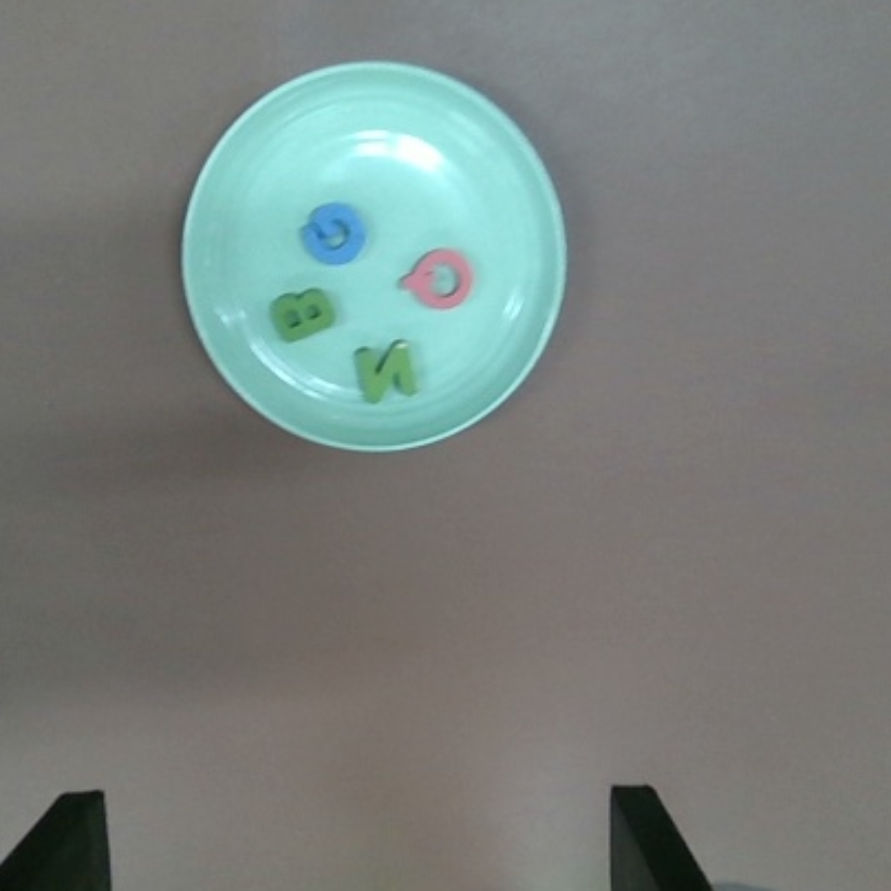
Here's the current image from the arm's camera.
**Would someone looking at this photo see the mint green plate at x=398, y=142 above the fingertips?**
yes

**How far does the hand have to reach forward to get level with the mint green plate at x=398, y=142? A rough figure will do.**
30 centimeters

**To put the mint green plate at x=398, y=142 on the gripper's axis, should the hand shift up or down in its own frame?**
up

